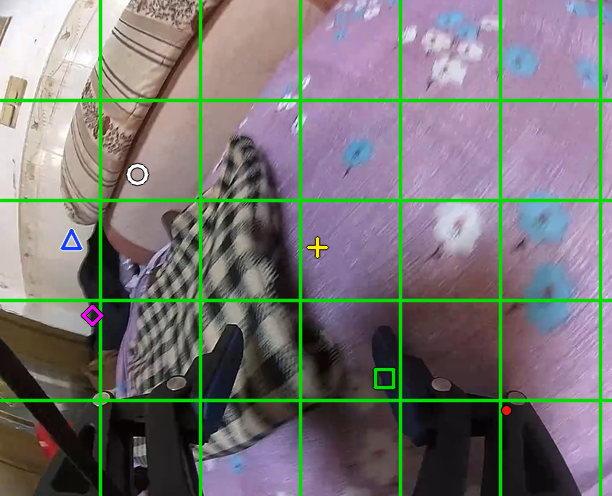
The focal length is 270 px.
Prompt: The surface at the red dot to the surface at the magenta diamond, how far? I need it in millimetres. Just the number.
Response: 981

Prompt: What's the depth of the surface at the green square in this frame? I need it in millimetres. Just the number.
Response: 87

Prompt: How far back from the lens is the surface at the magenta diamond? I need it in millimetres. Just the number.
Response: 664

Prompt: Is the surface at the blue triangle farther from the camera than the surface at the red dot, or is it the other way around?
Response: surface at the blue triangle

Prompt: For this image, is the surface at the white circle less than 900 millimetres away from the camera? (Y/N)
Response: Y

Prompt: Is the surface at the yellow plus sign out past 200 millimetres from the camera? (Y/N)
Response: N

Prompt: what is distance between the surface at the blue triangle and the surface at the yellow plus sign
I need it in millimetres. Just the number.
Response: 1080

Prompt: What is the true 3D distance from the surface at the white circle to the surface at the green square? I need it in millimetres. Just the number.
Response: 582

